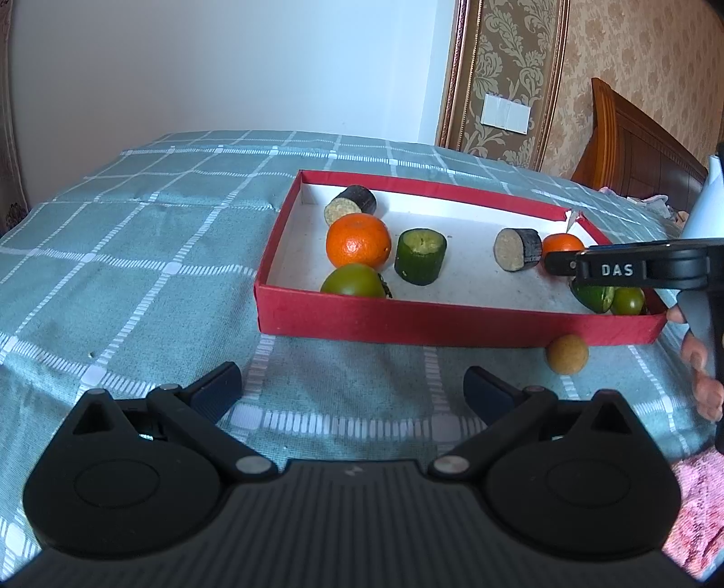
Query: does the spot at (564, 380) exceed 0.4 meters in distance from the camera
Answer yes or no.
Result: No
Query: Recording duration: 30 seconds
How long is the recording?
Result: The recording is 30 seconds long.
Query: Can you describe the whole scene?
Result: A shallow red-edged tray with a white inside sits on a bed covered by a teal cloth with white lines, holding orange and green fruits and some cut vegetable pieces. A black gripper is in the foreground, and a hand at the right holds a black device reaching toward the tray. Behind the bed are a pale wall, patterned wallpaper and a wooden headboard.
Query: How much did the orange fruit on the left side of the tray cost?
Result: I can't tell its price from the photo.
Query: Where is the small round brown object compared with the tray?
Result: It is on the cloth just outside the near side of the tray, towards the right.
